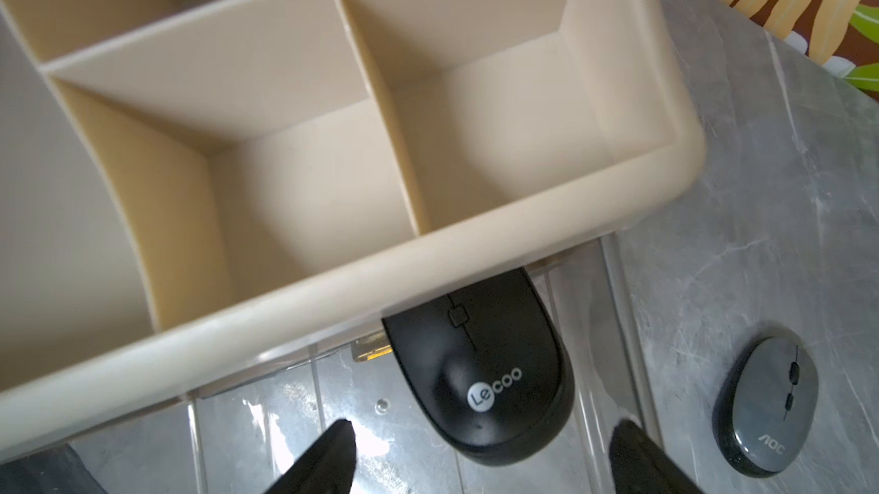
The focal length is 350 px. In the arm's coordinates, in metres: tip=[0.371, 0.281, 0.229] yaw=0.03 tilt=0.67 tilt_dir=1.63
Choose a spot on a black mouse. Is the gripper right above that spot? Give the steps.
Black mouse: pixel (486, 378)
Where the gripper would land: (484, 415)
Error right in the picture: about 0.001 m
Error up in the picture: about 0.012 m
Picture right, in the arm's axes = (cos(yaw), sin(yaw)) = (cos(0.03), sin(0.03)) = (1.000, 0.030)
Picture up, in the arm's axes = (-sin(yaw), cos(yaw)) = (-0.030, 1.000)
Move = error right * picture right + error up * picture up = 0.001 * (1.000, 0.030) + 0.012 * (-0.030, 1.000) = (0.001, 0.012) m
Target = tip + move = (0.371, 0.281) + (0.001, 0.012) = (0.372, 0.293) m
Distance to move = sqrt(0.001^2 + 0.012^2) = 0.012 m
Lined up (within 0.02 m)? 0.012 < 0.02, so yes
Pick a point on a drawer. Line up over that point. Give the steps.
Drawer: pixel (288, 416)
Where the gripper would land: (484, 415)
Error right in the picture: about -0.177 m
Error up in the picture: about -0.050 m
Picture right, in the arm's axes = (cos(yaw), sin(yaw)) = (cos(0.03), sin(0.03)) = (1.000, 0.030)
Picture up, in the arm's axes = (-sin(yaw), cos(yaw)) = (-0.030, 1.000)
Move = error right * picture right + error up * picture up = -0.177 * (1.000, 0.030) + (-0.050) * (-0.030, 1.000) = (-0.175, -0.055) m
Target = tip + move = (0.371, 0.281) + (-0.175, -0.055) = (0.196, 0.226) m
Distance to move = sqrt((-0.175)^2 + (-0.055)^2) = 0.183 m
Lined up to begin with (within 0.02 m)? 0.183 >= 0.02, so no
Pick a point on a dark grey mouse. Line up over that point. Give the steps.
Dark grey mouse: pixel (766, 404)
Where the gripper would land: (484, 415)
Error right in the picture: about 0.215 m
Error up in the picture: about -0.029 m, ignoring height (the point only appears above the landing spot because of the viewpoint)
Picture right, in the arm's axes = (cos(yaw), sin(yaw)) = (cos(0.03), sin(0.03)) = (1.000, 0.030)
Picture up, in the arm's axes = (-sin(yaw), cos(yaw)) = (-0.030, 1.000)
Move = error right * picture right + error up * picture up = 0.215 * (1.000, 0.030) + (-0.029) * (-0.030, 1.000) = (0.216, -0.023) m
Target = tip + move = (0.371, 0.281) + (0.216, -0.023) = (0.587, 0.258) m
Distance to move = sqrt(0.216^2 + (-0.023)^2) = 0.217 m
Lined up to begin with (within 0.02 m)? 0.217 >= 0.02, so no
